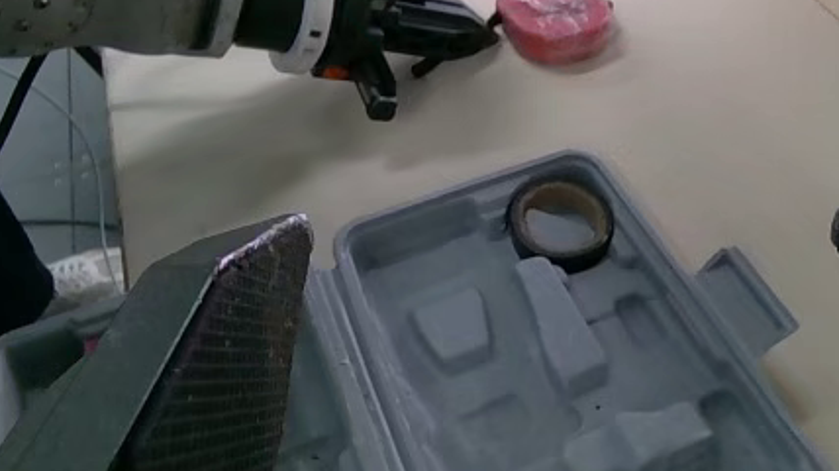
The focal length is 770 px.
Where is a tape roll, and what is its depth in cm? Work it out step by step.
Position in the image: (547, 195)
Edge pixels: (508, 206), (611, 238)
Apparent span = sqrt((611 - 508)**2 + (238 - 206)**2) = 108 px
Actual span ~ 4.5 cm
Distance from the camera = focal length * actual span / apparent span = 770 * 4.5 / 108 = 32.1 cm
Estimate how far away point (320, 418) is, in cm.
26.2
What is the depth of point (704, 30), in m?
0.428
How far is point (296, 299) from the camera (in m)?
0.096
